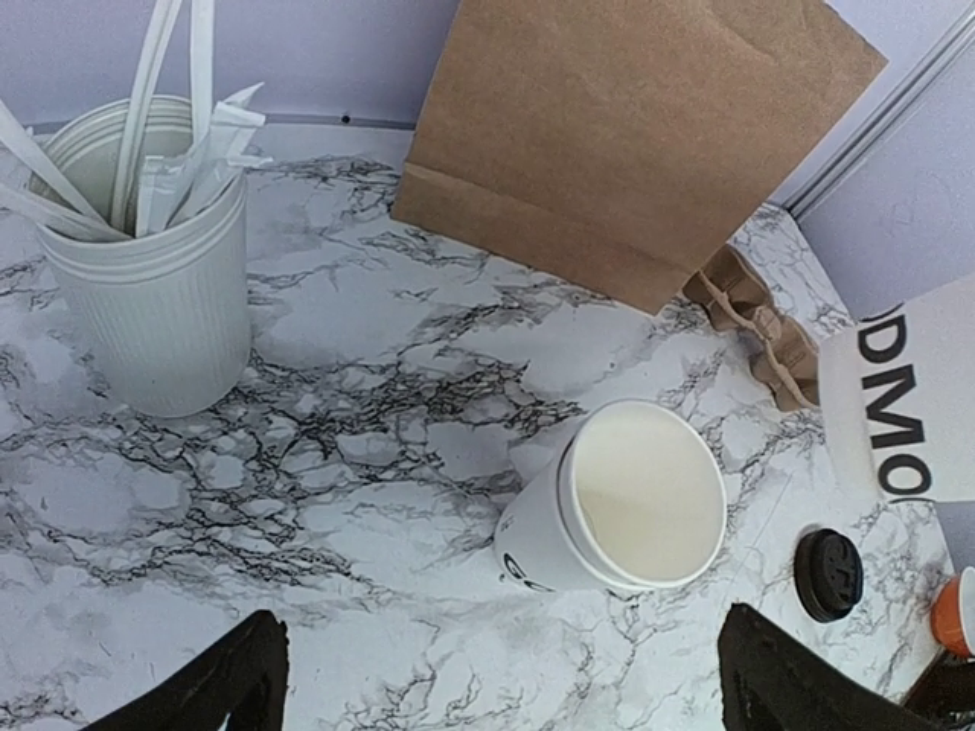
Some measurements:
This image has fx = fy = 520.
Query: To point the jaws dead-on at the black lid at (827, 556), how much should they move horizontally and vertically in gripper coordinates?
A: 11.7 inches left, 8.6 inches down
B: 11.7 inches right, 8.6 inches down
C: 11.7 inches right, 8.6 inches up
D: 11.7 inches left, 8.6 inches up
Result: B
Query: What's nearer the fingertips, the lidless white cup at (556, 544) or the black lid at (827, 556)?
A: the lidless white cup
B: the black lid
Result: A
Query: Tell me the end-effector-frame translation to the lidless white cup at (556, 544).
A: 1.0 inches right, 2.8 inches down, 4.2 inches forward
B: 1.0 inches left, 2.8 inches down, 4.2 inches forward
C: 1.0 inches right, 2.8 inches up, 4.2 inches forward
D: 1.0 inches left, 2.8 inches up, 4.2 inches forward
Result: A
